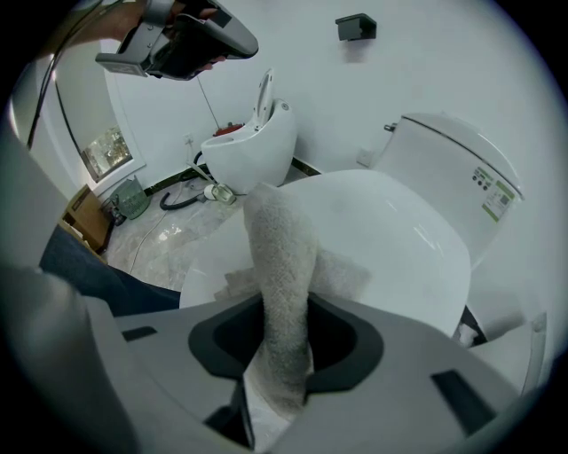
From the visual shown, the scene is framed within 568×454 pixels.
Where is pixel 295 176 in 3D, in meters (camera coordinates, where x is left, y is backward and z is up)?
(-0.086, -1.142, 0.452)

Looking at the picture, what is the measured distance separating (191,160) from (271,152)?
1016 mm

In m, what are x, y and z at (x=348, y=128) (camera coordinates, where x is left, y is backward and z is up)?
(-0.360, -0.631, 0.580)

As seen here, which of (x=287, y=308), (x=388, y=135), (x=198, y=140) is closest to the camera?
(x=287, y=308)

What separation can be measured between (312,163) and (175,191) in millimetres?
1334

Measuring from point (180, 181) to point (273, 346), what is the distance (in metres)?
1.547

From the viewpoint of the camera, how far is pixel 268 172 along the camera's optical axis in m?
0.883

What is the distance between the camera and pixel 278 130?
2.257ft

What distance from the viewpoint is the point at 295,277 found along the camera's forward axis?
3.68 inches

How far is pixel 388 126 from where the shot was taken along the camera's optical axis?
26.4 cm

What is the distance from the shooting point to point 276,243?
0.324 feet

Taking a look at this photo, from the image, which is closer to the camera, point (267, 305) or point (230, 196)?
point (267, 305)

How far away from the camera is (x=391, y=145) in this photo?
10.97 inches

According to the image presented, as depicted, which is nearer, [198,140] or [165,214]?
[165,214]

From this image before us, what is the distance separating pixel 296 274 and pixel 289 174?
1.205m

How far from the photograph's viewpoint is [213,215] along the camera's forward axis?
848 mm

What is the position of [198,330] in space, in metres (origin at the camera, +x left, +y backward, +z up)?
(0.039, -0.044, -0.046)

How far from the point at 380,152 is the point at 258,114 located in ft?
2.690

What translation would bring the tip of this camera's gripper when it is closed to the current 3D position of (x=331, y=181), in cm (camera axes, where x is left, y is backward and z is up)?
(-9.8, -14.8, 14.7)

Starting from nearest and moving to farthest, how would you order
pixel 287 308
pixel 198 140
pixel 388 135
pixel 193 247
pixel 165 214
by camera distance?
pixel 287 308 < pixel 388 135 < pixel 193 247 < pixel 165 214 < pixel 198 140

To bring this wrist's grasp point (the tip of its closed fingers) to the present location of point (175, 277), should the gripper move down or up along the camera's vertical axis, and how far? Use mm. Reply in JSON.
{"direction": "down", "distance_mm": 215}

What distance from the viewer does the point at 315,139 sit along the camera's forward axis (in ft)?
2.939

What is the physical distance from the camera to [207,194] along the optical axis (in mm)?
898

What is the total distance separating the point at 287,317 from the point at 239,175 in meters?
0.894

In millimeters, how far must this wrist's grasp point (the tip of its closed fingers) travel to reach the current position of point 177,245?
890

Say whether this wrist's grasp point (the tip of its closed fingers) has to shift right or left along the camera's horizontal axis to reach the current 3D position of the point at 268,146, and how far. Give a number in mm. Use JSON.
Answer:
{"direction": "left", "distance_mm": 101}

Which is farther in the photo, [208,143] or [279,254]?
[208,143]
